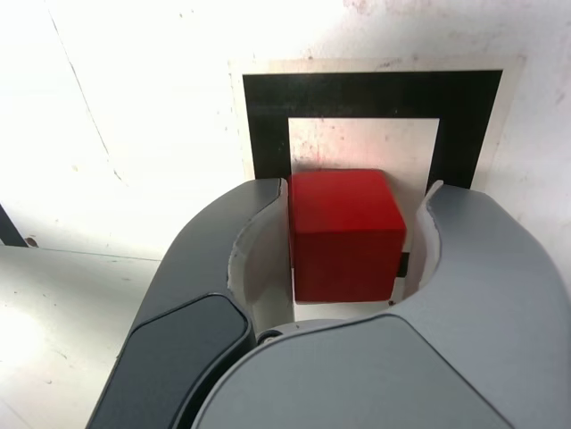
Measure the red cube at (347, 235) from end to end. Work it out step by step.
True size ≈ 5.6 cm
Endpoints: (347, 170), (347, 301)
Size in pixels = 301 - 170 = 131 px
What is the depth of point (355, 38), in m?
0.127
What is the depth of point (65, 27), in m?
0.145
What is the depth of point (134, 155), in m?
0.177
